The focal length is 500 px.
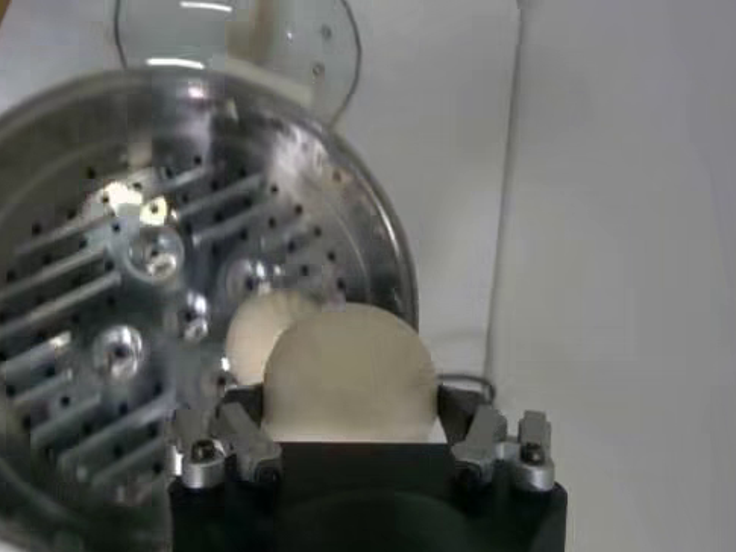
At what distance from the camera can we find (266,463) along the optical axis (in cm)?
14.3

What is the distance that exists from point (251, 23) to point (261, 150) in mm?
237

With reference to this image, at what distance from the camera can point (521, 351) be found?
550 mm

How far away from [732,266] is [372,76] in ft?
1.382

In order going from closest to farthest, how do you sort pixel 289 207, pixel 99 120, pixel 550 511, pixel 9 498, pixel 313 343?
pixel 550 511
pixel 313 343
pixel 9 498
pixel 99 120
pixel 289 207

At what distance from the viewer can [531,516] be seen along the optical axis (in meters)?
0.141

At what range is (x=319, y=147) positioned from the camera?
0.340 meters

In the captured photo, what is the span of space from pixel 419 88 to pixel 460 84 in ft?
0.201

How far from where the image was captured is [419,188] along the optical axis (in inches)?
23.86

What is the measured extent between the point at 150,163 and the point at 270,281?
12.8cm

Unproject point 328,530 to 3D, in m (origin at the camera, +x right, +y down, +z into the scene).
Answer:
(-0.010, 0.064, 0.125)

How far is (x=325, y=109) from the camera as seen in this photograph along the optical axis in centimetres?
58.1

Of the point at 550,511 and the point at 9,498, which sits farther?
the point at 9,498

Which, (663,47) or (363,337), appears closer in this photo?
(363,337)

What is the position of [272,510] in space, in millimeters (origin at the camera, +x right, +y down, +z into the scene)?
(-26, 63, 132)

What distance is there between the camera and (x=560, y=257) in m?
0.538

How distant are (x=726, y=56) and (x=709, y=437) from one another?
34.0 cm

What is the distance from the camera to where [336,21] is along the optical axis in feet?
2.015

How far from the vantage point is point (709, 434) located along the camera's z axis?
15.73 inches

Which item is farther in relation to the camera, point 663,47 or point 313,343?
point 663,47

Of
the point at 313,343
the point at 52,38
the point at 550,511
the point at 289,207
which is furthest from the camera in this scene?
the point at 52,38

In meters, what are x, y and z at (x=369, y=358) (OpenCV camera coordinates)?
(0.000, 0.036, 0.216)

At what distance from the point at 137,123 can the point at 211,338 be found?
0.542ft
